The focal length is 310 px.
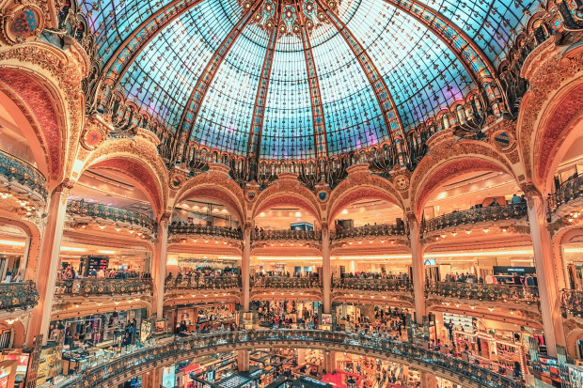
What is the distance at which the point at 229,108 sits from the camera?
32250 mm

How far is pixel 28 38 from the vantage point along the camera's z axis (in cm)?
1277

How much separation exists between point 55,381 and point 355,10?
105 feet

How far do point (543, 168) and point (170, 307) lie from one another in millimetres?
31602

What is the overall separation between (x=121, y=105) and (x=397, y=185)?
24.4 meters

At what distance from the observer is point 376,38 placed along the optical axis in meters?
26.6

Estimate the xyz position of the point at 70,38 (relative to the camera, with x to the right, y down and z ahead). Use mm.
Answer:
(-10347, -7293, 14578)

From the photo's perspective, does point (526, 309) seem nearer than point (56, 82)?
No

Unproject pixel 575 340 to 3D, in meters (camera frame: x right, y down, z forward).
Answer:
(15.60, 8.07, 17.17)

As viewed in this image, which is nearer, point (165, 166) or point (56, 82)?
point (56, 82)

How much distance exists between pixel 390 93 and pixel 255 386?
2633cm

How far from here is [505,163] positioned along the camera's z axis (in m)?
21.6

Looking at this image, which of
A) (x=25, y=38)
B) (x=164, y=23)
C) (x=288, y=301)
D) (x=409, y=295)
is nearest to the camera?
(x=25, y=38)

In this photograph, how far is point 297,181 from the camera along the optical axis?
33750 mm

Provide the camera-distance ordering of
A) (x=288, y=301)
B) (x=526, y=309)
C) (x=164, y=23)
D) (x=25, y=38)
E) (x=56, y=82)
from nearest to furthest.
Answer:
(x=25, y=38) < (x=56, y=82) < (x=526, y=309) < (x=164, y=23) < (x=288, y=301)

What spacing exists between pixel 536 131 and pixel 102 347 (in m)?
32.4

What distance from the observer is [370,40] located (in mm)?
26953

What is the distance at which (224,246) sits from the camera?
1326 inches

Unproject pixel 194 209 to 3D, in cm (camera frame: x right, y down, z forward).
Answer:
(-1110, 182, 3559)

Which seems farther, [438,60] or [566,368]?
[438,60]

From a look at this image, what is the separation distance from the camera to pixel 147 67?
25031 millimetres

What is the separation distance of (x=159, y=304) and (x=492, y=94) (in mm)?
30573

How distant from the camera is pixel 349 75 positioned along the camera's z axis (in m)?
30.1
